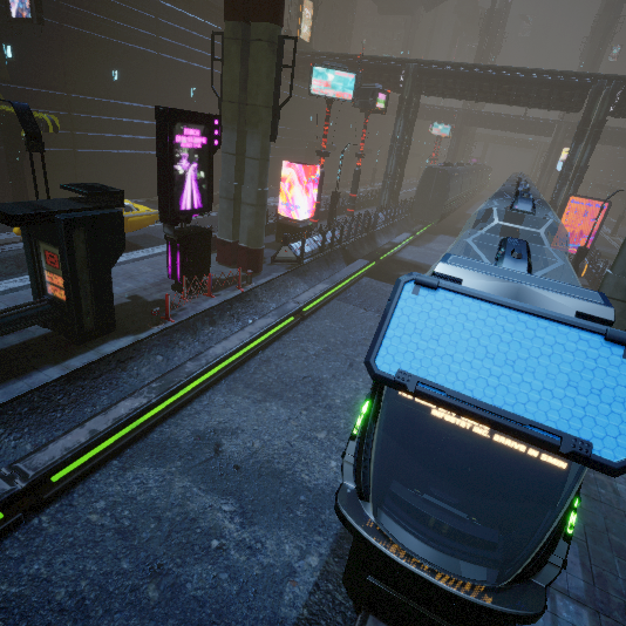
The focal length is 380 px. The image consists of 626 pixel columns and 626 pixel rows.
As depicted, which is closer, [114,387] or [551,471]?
[551,471]

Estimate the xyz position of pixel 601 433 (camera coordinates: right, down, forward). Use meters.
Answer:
(2.67, 1.10, 3.41)

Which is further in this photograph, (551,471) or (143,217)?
(143,217)

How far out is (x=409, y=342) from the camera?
4.15 metres

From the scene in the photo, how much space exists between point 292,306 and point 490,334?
1129 cm

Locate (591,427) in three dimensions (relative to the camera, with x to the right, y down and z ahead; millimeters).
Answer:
(2599, 1059, 3441)

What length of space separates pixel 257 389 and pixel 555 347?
8.77 metres

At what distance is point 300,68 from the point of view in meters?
32.5

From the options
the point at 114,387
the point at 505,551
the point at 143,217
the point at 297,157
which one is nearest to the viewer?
the point at 505,551

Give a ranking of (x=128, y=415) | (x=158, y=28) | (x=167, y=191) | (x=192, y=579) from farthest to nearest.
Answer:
(x=158, y=28) → (x=167, y=191) → (x=128, y=415) → (x=192, y=579)

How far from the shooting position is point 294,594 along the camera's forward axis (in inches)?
260

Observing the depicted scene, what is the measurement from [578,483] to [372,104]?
26470 mm

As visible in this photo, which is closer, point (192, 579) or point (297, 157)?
point (192, 579)

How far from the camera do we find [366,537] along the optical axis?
15.2 feet

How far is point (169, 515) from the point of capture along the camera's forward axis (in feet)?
24.9

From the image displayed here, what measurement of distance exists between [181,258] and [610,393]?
12242 millimetres

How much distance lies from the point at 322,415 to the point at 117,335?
6.21 meters

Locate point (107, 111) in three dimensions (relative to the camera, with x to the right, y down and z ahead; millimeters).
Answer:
(-12148, -11955, 22228)

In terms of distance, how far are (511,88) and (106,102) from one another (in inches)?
1067

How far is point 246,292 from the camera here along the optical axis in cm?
1488

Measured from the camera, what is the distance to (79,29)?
19.6 meters

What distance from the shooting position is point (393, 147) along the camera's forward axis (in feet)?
103

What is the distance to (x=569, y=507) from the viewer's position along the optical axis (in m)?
4.17
